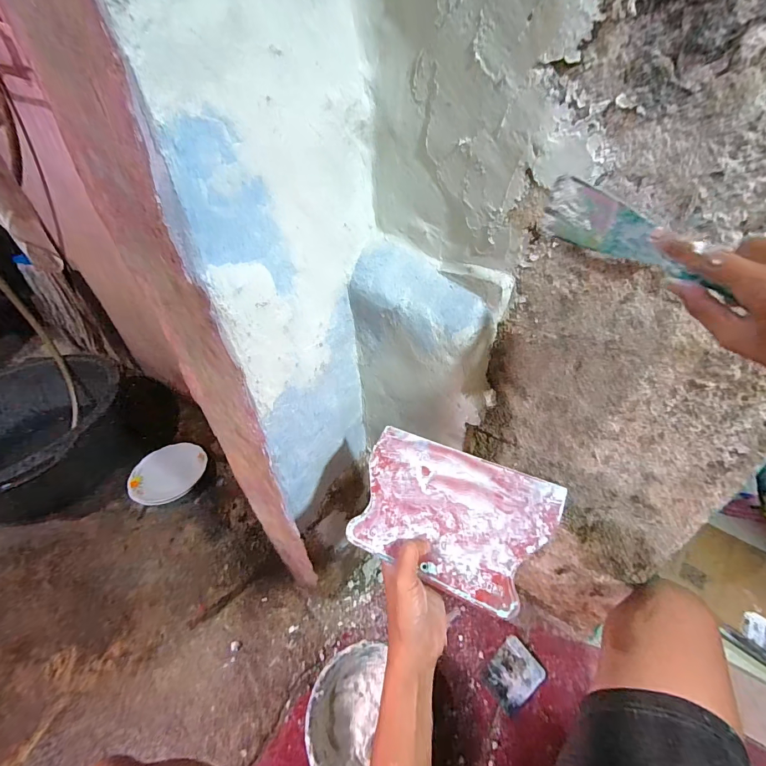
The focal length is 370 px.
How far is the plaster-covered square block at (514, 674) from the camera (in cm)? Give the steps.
Edges: (493, 654), (531, 698)
Real size: about 10.5 cm
Size in the image = sqrt((531 - 493)^2 + (698 - 654)^2) = 58 px
Distance from the camera = focal length * real size / size in the image = 370 * 10.5 / 58 = 67.0 cm
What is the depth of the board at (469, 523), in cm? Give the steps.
Edges: (368, 461), (557, 528)
Real size: about 21.4 cm
Size in the image = sqrt((557 - 368)^2 + (528 - 461)^2) = 201 px
Distance from the camera = focal length * real size / size in the image = 370 * 21.4 / 201 = 39.4 cm
